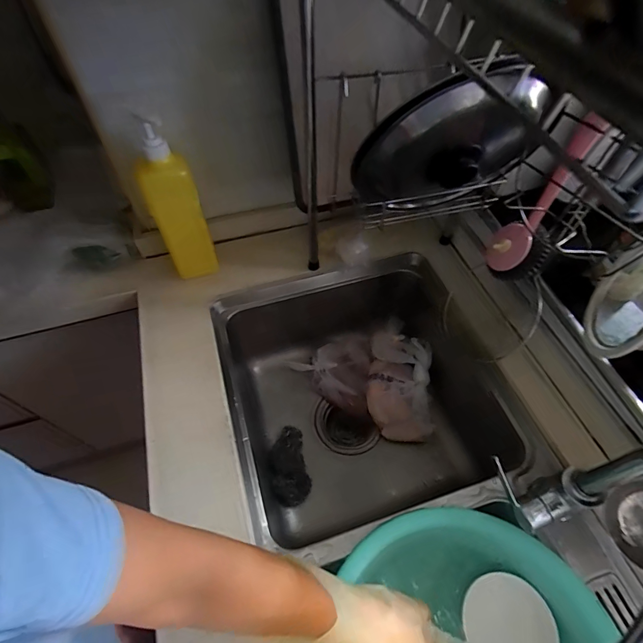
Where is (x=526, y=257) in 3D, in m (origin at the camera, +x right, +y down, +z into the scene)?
(0.262, -0.083, 0.480)

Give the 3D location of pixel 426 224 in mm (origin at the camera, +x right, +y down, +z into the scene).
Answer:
(194, -179, 690)

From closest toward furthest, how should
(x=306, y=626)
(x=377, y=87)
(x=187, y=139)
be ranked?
(x=306, y=626) → (x=377, y=87) → (x=187, y=139)

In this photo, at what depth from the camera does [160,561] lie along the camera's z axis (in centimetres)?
25.2

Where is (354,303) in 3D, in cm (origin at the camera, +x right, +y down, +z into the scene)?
(6.9, -3.6, 77.2)

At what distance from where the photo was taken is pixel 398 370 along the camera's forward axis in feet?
2.489

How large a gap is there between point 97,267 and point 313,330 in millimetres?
409

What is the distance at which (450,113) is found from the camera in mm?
395

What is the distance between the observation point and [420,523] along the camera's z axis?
485 mm

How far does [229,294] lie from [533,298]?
472 mm

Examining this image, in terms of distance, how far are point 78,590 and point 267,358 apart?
586mm

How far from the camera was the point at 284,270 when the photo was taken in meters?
0.680

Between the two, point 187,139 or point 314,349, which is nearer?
point 187,139

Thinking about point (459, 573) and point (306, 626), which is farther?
point (459, 573)

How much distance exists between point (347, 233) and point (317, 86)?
26.8 centimetres

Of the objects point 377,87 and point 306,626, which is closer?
point 306,626

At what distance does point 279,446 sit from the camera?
0.700 m

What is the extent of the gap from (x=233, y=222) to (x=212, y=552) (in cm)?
55.9

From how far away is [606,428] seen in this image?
1.669 ft

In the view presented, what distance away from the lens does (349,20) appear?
0.443m

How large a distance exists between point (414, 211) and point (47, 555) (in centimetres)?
53.7

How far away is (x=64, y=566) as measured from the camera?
197 mm

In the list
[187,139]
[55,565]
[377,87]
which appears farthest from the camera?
[187,139]
